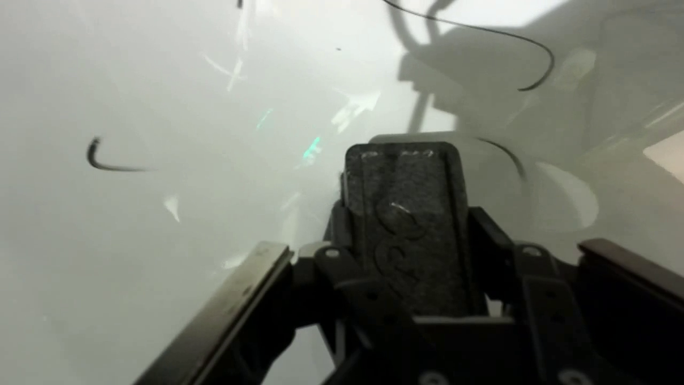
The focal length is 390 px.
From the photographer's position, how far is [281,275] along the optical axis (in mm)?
112

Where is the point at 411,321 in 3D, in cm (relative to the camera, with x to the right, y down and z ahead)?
(1.6, 2.8, 8.7)

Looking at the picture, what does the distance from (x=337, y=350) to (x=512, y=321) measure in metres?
0.046

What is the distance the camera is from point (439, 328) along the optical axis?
0.093 m

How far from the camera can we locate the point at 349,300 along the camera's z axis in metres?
0.094

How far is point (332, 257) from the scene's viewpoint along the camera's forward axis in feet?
0.398

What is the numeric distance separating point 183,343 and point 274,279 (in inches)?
1.16

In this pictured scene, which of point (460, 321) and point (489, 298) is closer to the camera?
point (460, 321)

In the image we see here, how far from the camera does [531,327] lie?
8.6 cm

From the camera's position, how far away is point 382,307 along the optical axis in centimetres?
9.1

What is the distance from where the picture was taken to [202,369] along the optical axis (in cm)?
7.9

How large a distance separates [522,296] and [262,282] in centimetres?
6.7

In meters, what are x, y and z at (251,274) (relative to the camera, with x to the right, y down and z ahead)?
(-0.025, 0.023, 0.110)

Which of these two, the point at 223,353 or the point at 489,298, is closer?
the point at 223,353

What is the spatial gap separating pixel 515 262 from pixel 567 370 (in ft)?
0.168

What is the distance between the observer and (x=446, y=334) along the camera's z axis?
0.301ft

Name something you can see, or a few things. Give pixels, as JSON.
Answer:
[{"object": "dark grey duster", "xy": [409, 176]}]
